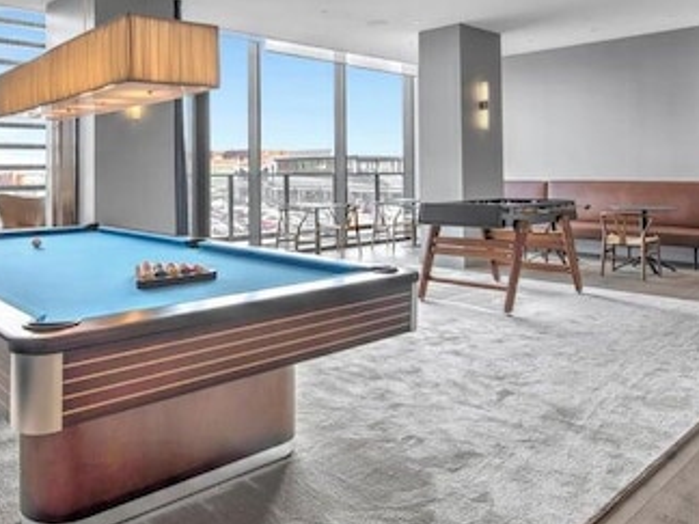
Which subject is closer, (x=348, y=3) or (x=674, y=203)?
(x=348, y=3)

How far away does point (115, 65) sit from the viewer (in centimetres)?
263

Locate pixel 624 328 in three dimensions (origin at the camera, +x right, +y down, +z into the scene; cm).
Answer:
(195, 46, 521)

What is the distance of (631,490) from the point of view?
2679 mm

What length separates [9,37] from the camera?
641 centimetres

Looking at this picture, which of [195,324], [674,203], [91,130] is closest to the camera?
[195,324]

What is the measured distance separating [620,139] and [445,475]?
8043mm

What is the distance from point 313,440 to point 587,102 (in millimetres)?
8254

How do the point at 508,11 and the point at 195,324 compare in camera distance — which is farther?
the point at 508,11

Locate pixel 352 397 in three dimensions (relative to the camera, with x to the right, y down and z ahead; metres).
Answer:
(-0.01, 0.69, 3.50)

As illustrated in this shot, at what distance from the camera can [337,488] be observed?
2526mm

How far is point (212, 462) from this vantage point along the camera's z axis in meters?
2.50

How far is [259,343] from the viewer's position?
2000 millimetres

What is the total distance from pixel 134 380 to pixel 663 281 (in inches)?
271

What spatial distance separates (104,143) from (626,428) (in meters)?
4.38

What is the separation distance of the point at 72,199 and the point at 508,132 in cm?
715

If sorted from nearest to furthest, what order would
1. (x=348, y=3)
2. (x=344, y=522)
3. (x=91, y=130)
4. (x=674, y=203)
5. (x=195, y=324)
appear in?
1. (x=195, y=324)
2. (x=344, y=522)
3. (x=91, y=130)
4. (x=348, y=3)
5. (x=674, y=203)

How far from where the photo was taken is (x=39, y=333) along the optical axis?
157 centimetres

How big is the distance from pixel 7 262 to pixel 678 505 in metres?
2.94

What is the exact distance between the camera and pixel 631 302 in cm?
619

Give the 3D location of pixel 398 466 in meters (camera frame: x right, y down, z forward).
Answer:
(0.17, 0.80, 2.74)

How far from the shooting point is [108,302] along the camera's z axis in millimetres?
2080

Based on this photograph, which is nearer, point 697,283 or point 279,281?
point 279,281
